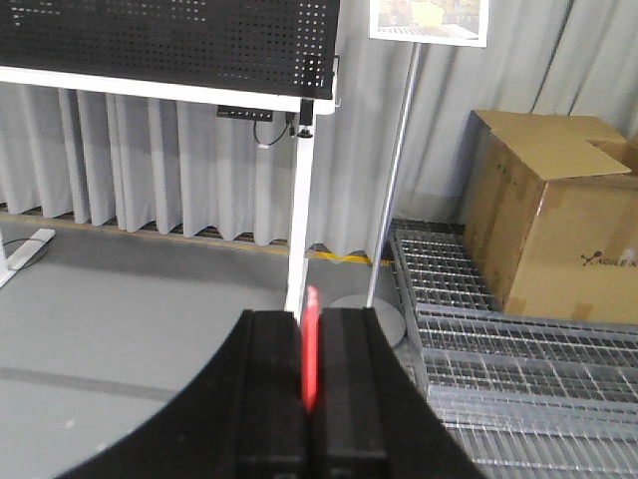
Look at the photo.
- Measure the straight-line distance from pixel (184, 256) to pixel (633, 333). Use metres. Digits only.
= 1.55
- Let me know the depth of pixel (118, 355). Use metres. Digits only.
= 1.48
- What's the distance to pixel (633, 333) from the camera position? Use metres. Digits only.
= 1.50
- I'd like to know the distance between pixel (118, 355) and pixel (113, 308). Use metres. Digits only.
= 0.22
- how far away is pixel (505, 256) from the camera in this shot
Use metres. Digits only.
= 1.49
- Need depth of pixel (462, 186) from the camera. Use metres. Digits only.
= 2.01
